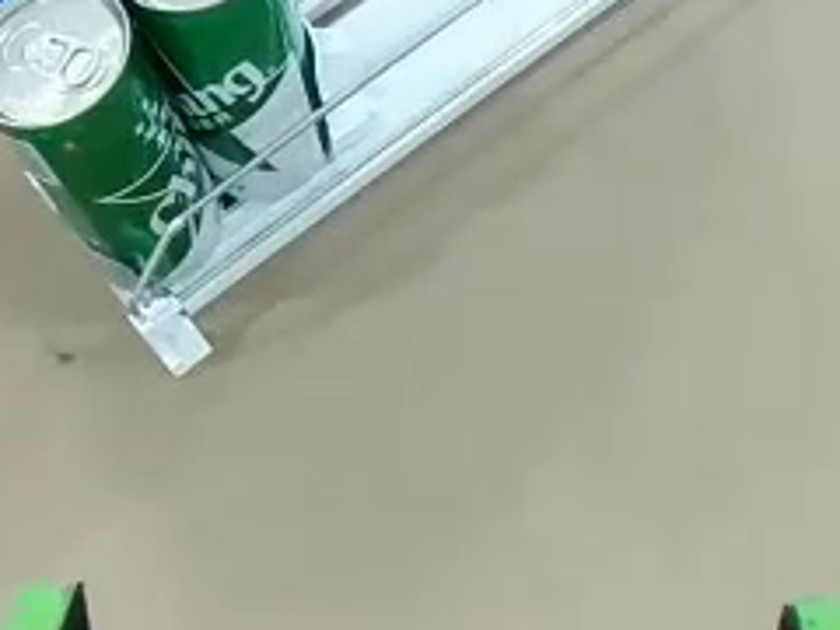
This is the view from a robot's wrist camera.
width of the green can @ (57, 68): 4.8 cm
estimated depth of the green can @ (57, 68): 35.8 cm
